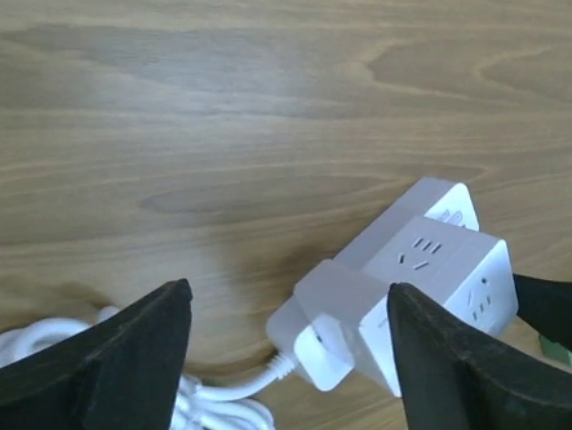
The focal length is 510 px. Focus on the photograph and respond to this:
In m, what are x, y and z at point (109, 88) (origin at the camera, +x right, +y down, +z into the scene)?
(-0.078, -0.056, 0.229)

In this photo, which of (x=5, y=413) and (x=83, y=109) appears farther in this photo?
(x=83, y=109)

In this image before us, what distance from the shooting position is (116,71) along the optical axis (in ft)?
0.75

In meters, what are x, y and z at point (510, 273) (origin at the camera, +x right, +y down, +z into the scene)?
(0.121, 0.031, 0.266)

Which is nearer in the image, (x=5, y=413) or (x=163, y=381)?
(x=5, y=413)

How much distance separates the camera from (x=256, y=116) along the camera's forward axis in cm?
27.1

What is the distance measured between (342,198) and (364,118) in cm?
5.1

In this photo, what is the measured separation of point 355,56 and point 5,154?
191 mm

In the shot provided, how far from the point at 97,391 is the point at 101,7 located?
0.19 metres

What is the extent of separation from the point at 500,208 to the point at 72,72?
326 millimetres

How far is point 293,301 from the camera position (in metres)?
0.30

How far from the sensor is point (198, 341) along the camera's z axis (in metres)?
0.28

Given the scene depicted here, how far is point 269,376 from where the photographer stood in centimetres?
29.1

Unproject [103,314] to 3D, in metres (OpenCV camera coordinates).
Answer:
(-0.087, 0.048, 0.243)

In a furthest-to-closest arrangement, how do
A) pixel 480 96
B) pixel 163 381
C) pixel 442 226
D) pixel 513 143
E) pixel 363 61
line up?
1. pixel 513 143
2. pixel 480 96
3. pixel 363 61
4. pixel 442 226
5. pixel 163 381

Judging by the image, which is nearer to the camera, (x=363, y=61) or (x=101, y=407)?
(x=101, y=407)

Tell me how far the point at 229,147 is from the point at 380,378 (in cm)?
13.9

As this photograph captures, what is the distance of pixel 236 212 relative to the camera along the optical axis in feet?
0.90

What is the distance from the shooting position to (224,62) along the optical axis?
25.6 cm

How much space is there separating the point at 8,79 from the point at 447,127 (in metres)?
0.27

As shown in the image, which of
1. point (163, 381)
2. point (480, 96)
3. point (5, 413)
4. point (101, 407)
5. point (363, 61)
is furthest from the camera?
point (480, 96)

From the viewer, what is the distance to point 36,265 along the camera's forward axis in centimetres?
22.6

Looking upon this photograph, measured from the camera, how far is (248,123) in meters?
0.27
